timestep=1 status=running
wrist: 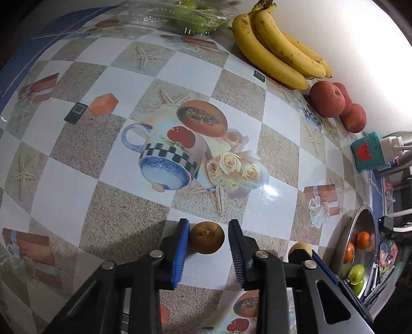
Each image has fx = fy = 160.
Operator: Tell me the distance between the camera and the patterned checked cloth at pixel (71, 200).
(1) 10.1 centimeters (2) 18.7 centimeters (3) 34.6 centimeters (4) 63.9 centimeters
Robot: 1
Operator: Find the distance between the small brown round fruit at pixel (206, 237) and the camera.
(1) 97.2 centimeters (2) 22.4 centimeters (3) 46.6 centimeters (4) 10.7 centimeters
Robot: 4
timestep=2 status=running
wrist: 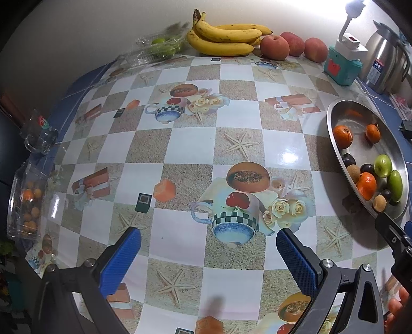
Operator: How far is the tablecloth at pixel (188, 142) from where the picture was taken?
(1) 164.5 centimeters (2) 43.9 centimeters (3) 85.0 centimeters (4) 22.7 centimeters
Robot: 4
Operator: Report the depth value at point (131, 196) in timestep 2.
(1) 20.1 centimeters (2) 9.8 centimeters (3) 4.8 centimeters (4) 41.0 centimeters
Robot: 1
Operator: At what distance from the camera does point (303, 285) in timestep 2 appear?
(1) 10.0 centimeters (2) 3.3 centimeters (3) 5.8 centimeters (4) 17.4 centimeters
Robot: 3
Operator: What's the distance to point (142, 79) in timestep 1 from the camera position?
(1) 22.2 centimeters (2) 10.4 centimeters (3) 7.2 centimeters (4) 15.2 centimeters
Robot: 4
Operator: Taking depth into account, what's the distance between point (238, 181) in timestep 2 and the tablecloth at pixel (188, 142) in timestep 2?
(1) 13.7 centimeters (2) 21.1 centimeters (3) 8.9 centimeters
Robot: 3
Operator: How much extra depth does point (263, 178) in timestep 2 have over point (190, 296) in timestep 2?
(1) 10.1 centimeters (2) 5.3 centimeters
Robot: 2
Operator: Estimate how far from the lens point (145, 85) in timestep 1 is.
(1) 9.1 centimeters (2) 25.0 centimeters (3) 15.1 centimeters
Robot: 3
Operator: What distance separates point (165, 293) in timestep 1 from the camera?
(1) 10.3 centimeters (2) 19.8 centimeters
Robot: 1
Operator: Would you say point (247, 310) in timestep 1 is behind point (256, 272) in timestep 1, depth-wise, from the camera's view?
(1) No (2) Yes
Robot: 2
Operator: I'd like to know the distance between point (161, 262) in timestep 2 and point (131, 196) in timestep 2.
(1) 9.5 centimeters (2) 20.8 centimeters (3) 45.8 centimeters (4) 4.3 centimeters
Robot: 1
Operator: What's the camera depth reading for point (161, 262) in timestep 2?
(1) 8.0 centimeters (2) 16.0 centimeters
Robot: 2
